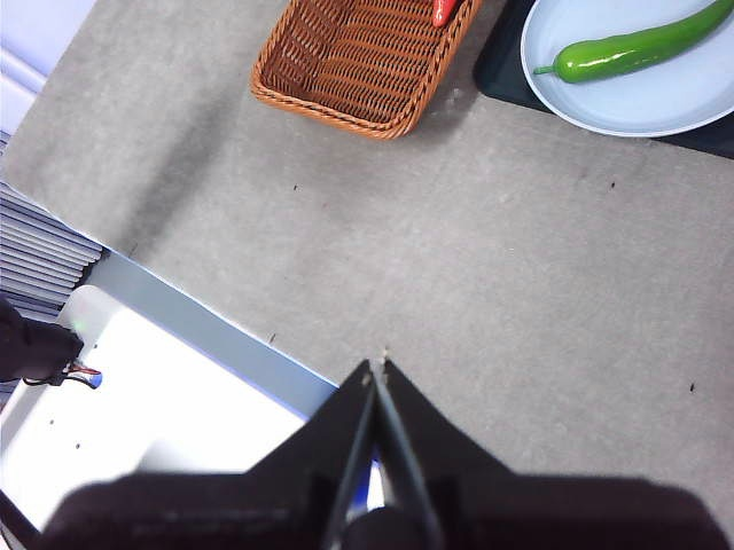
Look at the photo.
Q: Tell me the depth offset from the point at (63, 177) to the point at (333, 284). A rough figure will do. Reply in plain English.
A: My estimate is -7 inches.
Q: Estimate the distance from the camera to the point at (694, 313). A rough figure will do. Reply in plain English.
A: About 15 inches from the camera.
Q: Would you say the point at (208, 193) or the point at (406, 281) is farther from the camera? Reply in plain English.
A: Looks like the point at (208, 193).
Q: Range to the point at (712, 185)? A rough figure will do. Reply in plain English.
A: It's roughly 16 inches from the lens.
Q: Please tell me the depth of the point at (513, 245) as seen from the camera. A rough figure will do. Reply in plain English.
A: 17 inches, roughly.
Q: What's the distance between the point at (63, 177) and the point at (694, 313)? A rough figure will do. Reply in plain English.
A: Just about 28 inches.
